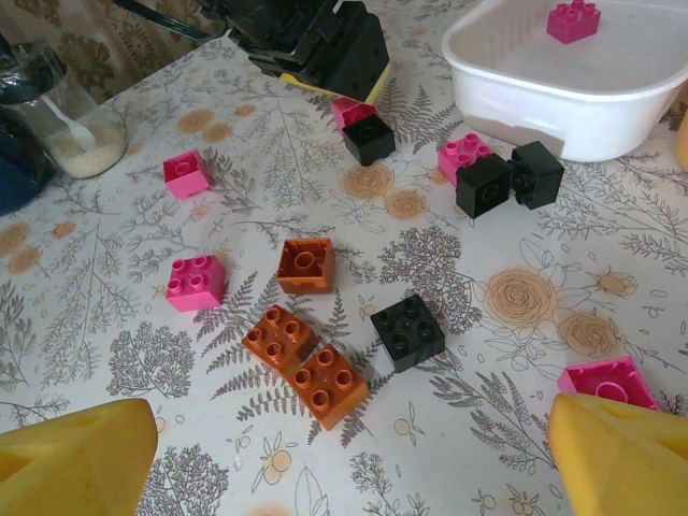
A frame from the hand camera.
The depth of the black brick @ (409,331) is 0.231 m.
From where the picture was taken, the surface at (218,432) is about 0.238 m away.
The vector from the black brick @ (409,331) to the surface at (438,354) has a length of 0.025 m.
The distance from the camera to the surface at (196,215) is 0.348 m.
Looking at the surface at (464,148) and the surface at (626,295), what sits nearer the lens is the surface at (626,295).
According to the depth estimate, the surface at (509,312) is 0.247 m from the camera.
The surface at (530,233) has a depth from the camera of 0.277 m.
